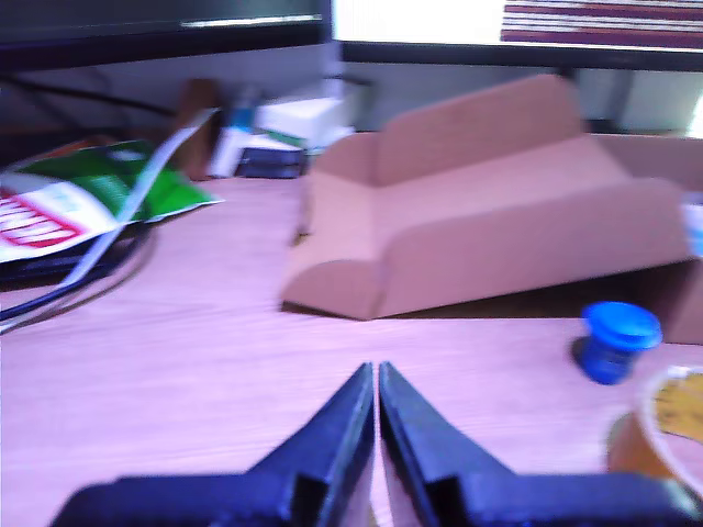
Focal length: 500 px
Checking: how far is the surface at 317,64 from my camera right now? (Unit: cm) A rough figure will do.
56 cm
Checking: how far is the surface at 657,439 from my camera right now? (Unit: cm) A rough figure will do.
21 cm
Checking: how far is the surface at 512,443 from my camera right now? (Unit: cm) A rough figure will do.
26 cm
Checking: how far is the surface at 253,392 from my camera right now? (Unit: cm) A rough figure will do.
28 cm
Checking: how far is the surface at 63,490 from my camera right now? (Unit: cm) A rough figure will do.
23 cm
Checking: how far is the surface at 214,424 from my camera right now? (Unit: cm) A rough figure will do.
27 cm
